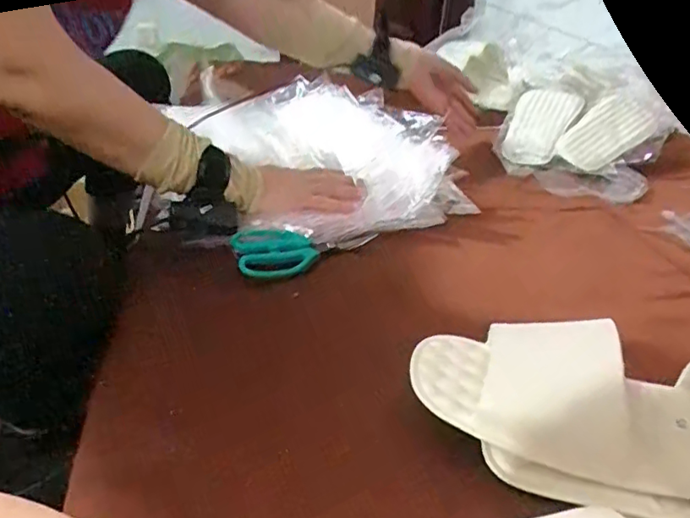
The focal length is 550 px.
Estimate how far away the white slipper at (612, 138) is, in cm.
86.4
